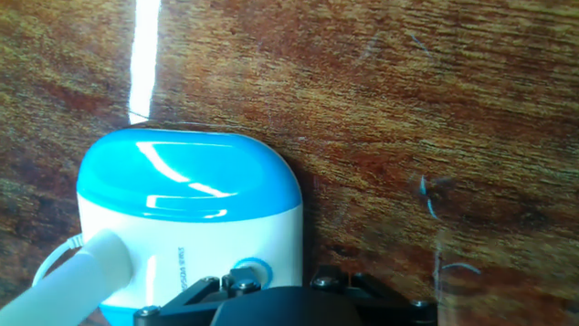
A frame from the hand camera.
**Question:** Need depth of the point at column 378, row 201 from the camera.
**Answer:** 26 centimetres.

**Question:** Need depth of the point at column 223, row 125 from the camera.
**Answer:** 27 centimetres.

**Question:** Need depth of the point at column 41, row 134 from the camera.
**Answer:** 30 centimetres.

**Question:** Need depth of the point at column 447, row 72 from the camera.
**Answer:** 23 centimetres.

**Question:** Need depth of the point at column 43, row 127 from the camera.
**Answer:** 30 centimetres.

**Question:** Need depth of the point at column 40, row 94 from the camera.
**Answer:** 29 centimetres.

